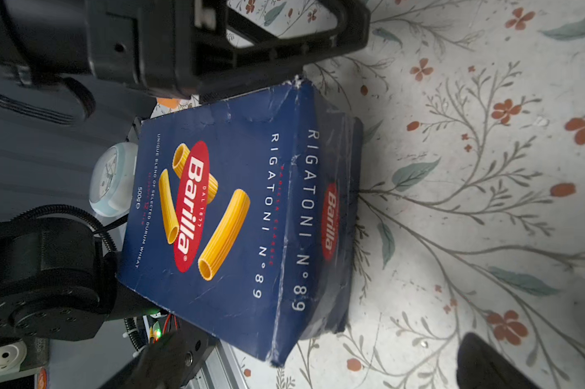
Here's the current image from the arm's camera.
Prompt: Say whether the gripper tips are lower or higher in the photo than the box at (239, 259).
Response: Lower.

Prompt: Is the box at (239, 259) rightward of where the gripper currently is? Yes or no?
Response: No.

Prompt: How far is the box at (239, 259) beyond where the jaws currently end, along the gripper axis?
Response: Approximately 5.2 centimetres.

